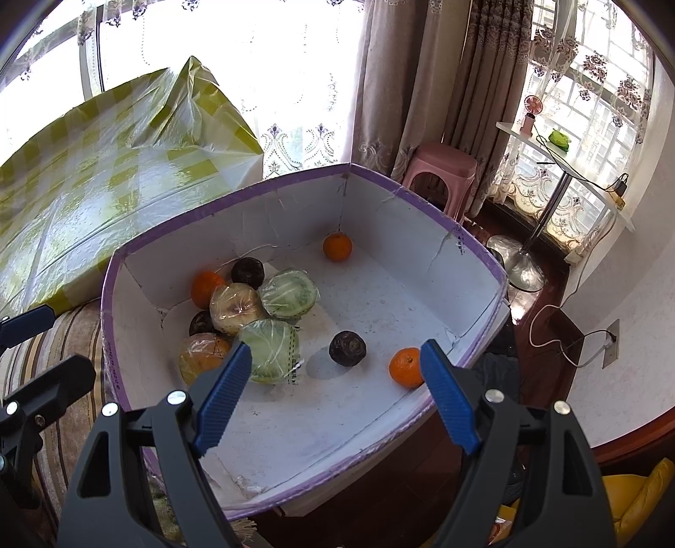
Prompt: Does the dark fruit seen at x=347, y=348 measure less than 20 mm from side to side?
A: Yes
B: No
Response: B

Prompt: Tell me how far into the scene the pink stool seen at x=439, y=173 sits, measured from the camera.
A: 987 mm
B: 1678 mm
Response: A

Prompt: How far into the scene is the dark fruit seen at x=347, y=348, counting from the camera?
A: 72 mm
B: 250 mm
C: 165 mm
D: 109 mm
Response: B

